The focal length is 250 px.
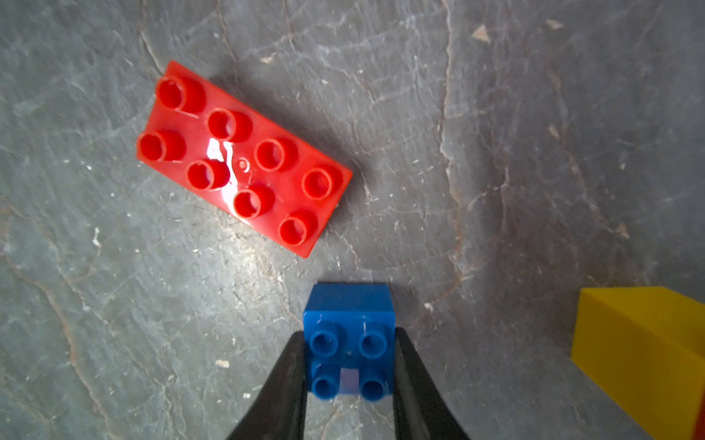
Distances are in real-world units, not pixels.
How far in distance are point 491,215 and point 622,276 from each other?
59 mm

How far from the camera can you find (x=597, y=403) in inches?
4.33

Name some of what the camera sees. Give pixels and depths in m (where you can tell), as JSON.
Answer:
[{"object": "red oblong brick", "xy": [244, 160], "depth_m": 0.078}, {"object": "yellow brick", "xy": [641, 343]}, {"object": "blue square lego brick", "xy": [349, 304], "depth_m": 0.088}]

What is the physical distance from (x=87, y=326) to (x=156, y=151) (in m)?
0.098

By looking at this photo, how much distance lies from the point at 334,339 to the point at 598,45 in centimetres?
12.9

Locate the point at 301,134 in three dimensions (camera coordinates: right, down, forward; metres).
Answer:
(-0.017, -0.028, 0.094)

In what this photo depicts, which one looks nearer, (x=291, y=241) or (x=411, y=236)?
(x=291, y=241)

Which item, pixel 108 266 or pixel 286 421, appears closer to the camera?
pixel 286 421

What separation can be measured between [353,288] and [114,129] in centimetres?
11.0

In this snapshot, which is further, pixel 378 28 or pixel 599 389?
pixel 599 389

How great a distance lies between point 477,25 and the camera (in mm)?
84

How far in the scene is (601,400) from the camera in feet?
0.359

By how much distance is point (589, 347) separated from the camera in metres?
0.096

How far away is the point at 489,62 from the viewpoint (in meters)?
0.086

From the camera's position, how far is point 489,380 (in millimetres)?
110

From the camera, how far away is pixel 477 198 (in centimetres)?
9.5

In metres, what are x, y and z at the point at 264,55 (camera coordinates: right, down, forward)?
(-0.030, -0.053, 0.089)

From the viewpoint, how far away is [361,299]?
91mm
